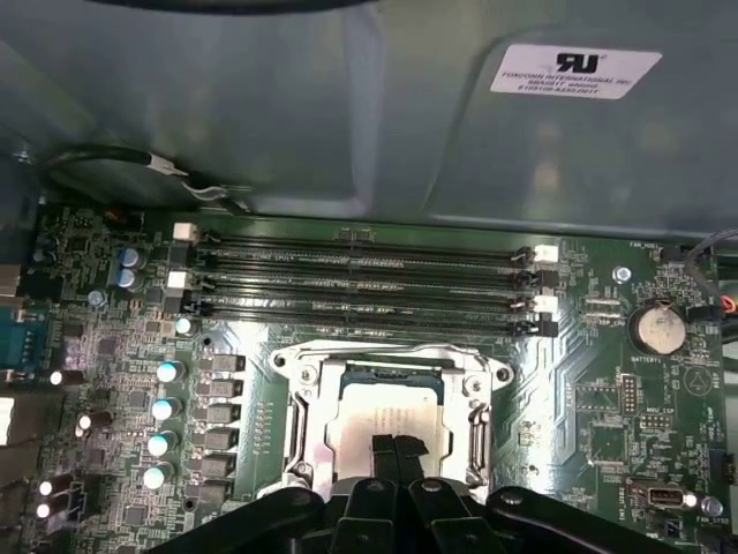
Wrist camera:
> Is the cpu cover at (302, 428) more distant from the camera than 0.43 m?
No
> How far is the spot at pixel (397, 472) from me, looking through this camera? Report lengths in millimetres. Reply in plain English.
The spot at pixel (397, 472) appears at a camera distance of 130 mm.
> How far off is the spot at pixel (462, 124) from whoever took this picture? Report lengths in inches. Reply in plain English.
From the viewpoint of this photo, the spot at pixel (462, 124) is 4.7 in away.
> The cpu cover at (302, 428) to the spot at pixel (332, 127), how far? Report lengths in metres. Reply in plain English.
Between the cpu cover at (302, 428) and the spot at pixel (332, 127), the distance is 0.118 m.
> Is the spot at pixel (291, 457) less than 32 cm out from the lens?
Yes
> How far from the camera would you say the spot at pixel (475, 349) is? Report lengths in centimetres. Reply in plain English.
From where the picture was taken, the spot at pixel (475, 349) is about 19.4 cm away.
